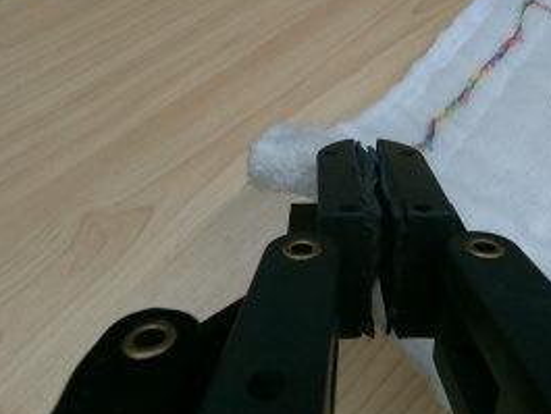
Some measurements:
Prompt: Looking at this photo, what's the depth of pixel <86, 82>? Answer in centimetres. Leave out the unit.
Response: 23.3

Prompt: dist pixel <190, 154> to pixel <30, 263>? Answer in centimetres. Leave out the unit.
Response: 7.4

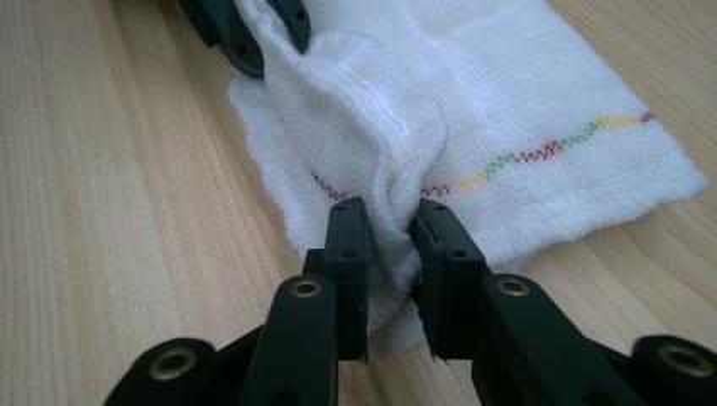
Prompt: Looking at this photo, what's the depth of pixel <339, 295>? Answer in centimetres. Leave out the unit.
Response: 7.0

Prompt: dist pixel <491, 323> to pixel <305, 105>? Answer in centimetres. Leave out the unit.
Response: 7.1

